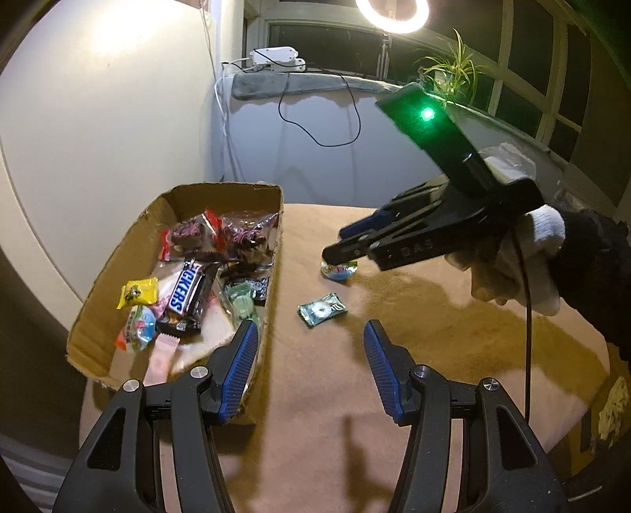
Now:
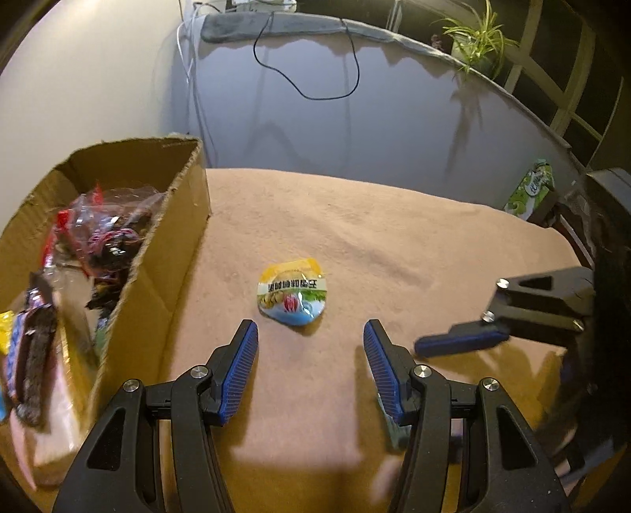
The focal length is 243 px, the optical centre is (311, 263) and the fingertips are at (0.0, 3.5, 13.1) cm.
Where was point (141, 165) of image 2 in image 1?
[235, 199]
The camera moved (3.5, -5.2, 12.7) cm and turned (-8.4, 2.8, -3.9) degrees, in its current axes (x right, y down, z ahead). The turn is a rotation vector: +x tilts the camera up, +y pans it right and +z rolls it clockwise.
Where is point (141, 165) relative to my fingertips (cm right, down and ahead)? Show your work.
Same point in image 1: (235, 199)
Lens distortion: too large to triangulate
Depth: about 15.4 cm
Right of the camera: about -14.2 cm
Down from the camera: about -8.1 cm
Offset = (right, down, depth) - fingertips = (-14.2, -8.1, 15.4) - (0.0, 3.5, 13.1) = (-14.2, -11.6, 2.3) cm
Between the fingers? no
